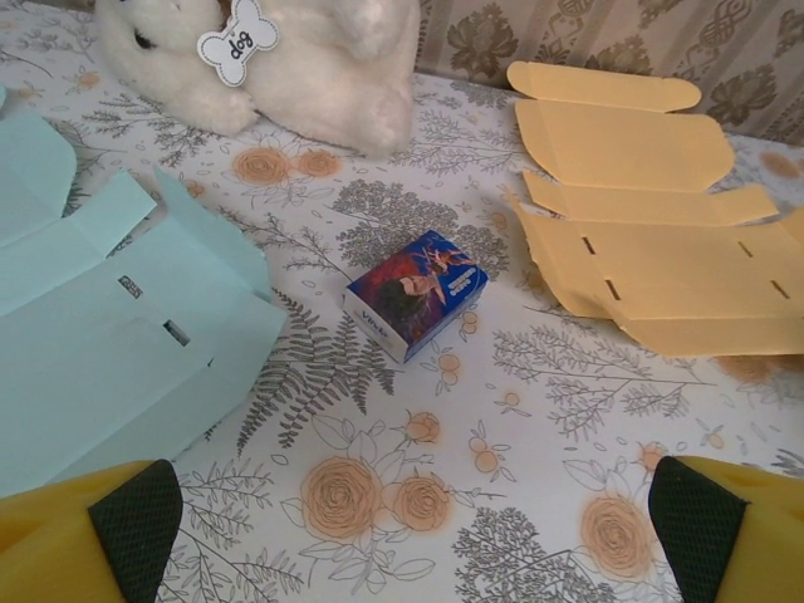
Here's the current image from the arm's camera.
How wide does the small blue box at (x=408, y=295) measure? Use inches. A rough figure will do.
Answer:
2 inches
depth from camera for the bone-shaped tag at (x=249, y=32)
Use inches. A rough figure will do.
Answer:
12 inches
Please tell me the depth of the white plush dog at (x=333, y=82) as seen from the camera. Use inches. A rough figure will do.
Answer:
13 inches
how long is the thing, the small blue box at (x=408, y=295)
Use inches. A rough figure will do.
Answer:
3 inches
